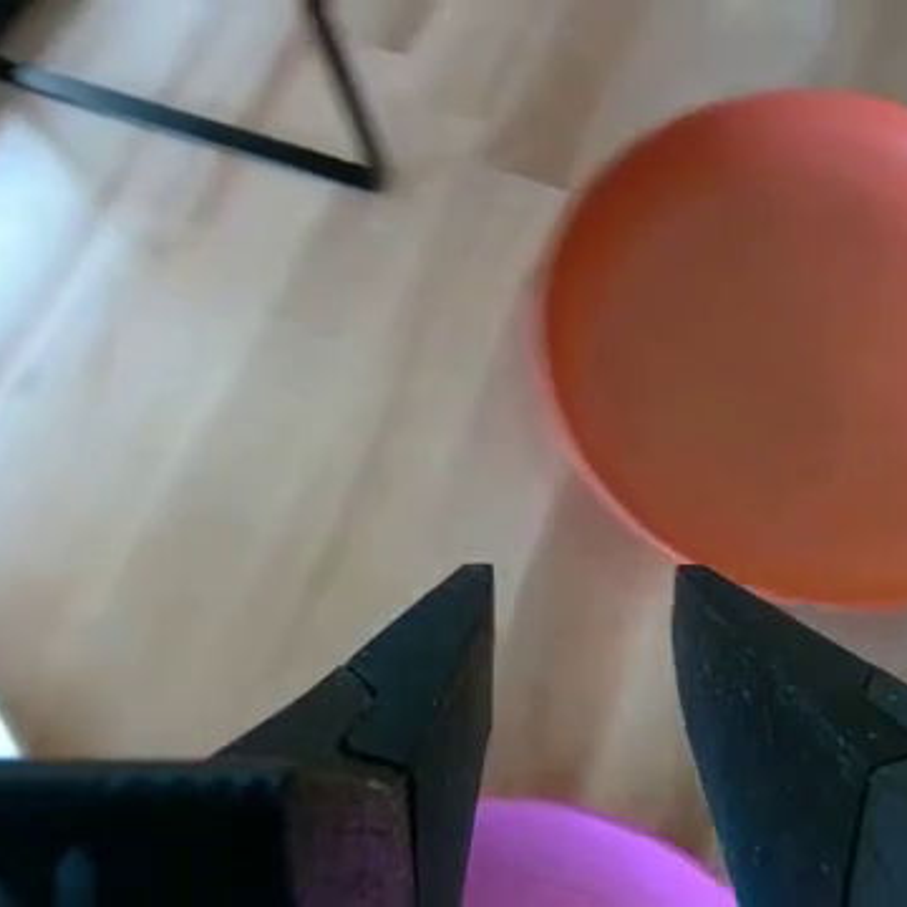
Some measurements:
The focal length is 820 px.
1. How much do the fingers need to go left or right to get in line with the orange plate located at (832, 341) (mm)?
Seen from the wrist camera, the orange plate located at (832, 341) is offset from the fingertips by 107 mm to the right.
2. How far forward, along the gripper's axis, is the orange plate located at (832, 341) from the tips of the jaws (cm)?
The axial distance from the jaws to the orange plate located at (832, 341) is 20.6 cm.
